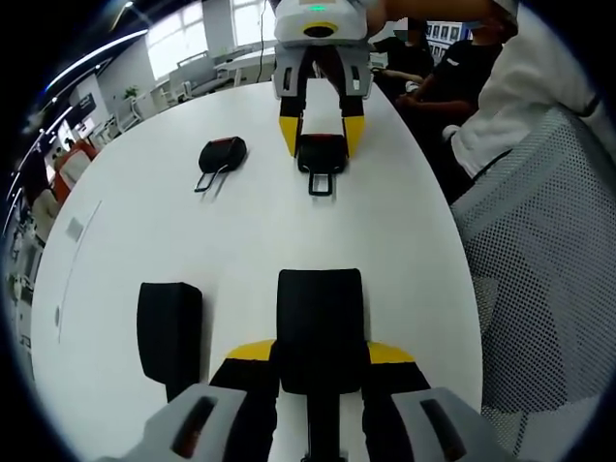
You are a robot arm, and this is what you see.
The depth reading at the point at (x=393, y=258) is 0.151 m.
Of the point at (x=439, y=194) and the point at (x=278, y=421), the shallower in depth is the point at (x=278, y=421).
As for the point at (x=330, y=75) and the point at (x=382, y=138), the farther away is the point at (x=382, y=138).
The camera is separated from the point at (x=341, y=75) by 0.169 m.
